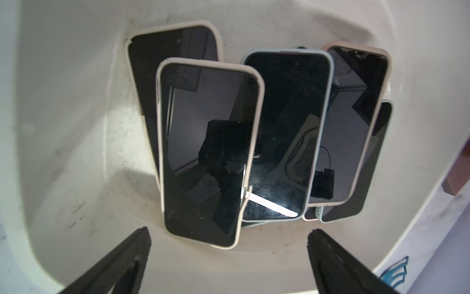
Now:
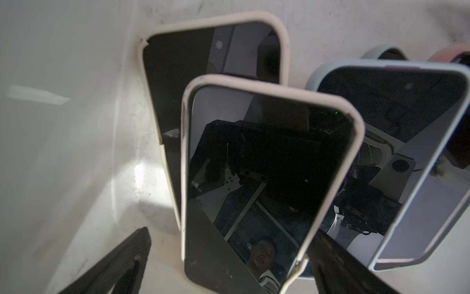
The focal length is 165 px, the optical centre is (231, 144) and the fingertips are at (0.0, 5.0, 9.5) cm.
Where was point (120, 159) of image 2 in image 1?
[110, 129]
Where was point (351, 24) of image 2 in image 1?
[272, 31]
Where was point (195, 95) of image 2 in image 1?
[165, 73]
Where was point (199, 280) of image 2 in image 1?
[176, 230]
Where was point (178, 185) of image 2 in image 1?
[156, 142]
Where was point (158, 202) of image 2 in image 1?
[141, 170]
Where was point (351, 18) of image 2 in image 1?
[271, 27]
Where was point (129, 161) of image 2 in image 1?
[117, 133]
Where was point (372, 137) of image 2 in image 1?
[292, 98]
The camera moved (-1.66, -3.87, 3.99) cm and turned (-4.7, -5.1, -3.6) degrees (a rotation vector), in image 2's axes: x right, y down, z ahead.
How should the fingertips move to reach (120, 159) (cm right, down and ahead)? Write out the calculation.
In image 1: (110, 129)
Lens distortion: small
With the camera's turn undone = (110, 129) rotated by (4.7, 5.1, 3.6) degrees = (131, 110)
Disparity in y = 110 - 159 = -49 px
Pixels from centre = 110 - 144 = -34 px
Depth = (focal length · move down - pixels from centre · move ahead) / disparity = (165 · (-3.87) - (-34) · 3.99) / (-49) = (-638.55 - (-135.66)) / (-49) = -502.89 / (-49) = 10.3 cm
Right of the camera = (x - centre x) · depth / focal length = (120 - 231) · 10.3 / 165 = -6.9 cm
Down from the camera = (y - centre y) · depth / focal length = (159 - 144) · 10.3 / 165 = 0.9 cm
Offset = (right, down, depth) - fingertips = (-6.9, 0.9, 10.3) - (0.0, 5.0, 9.5) = (-6.9, -4.1, 0.8) cm
Would closing now pinch that exact spot? no
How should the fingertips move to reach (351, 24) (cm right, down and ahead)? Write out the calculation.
In image 1: (272, 31)
Lens distortion: small
With the camera's turn undone = (272, 31) rotated by (4.7, 5.1, 3.6) degrees = (299, 10)
Disparity in x = 299 - 351 = -52 px
Pixels from centre = 299 - 231 = 68 px
Depth = (focal length · move right - pixels from centre · move ahead) / disparity = (165 · (-1.66) - 68 · 3.99) / (-52) = (-273.9 - 271.32) / (-52) = -545.22 / (-52) = 10.5 cm
Right of the camera ≈ 7.7 cm
Down from the camera ≈ -7.2 cm
Offset = (right, down, depth) - fingertips = (7.7, -7.2, 10.5) - (0.0, 5.0, 9.5) = (7.7, -12.2, 1.0) cm
Would closing now pinch that exact spot? no
